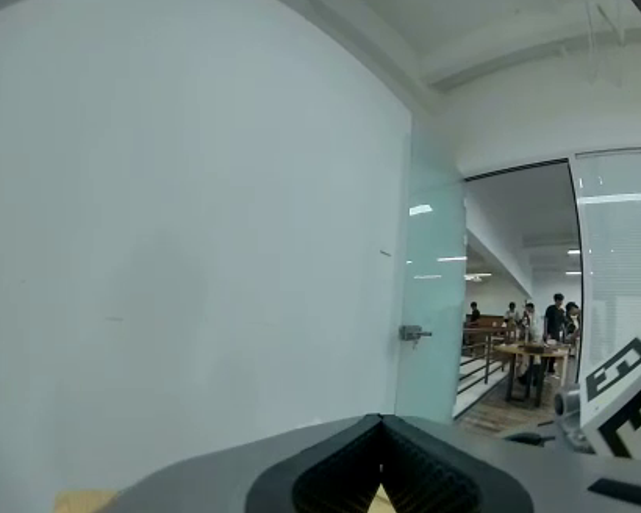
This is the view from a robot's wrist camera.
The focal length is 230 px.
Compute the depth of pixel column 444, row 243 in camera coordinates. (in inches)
Somewhere near 57.0 inches.

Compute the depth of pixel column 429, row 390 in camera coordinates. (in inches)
Somewhere near 44.9 inches.

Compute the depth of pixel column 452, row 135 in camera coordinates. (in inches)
Somewhere near 75.9 inches.

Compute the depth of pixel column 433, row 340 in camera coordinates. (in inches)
Somewhere near 48.4 inches.

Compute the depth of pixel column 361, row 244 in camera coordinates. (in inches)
Somewhere near 43.0 inches.

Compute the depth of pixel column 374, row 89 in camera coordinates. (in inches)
Somewhere near 49.8 inches.

